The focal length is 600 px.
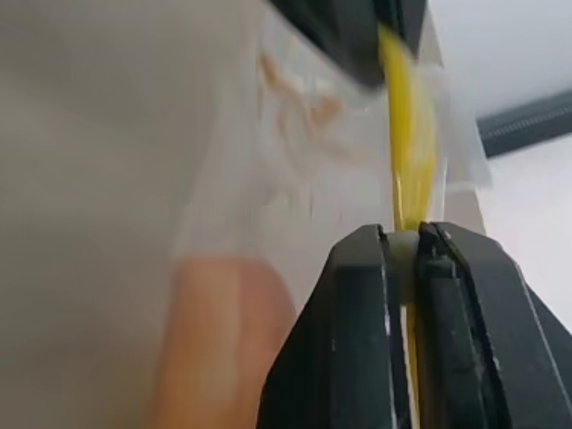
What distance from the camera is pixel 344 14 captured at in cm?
9.1

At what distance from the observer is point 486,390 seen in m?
0.060

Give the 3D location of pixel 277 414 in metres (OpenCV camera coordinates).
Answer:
(-0.001, 0.021, 0.064)

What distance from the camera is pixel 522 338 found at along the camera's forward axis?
0.062 metres

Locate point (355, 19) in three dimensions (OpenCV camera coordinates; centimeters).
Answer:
(1.1, -3.0, 9.2)

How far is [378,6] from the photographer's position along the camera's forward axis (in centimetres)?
9.2

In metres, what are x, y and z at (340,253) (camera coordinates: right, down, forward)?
(0.007, 0.005, 0.080)

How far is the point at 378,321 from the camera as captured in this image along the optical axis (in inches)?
2.61

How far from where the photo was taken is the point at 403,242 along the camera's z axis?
0.089 meters

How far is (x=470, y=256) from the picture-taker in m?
0.074

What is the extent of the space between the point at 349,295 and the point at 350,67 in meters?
0.045

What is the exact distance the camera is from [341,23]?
0.092 metres

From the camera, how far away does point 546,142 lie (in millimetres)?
772
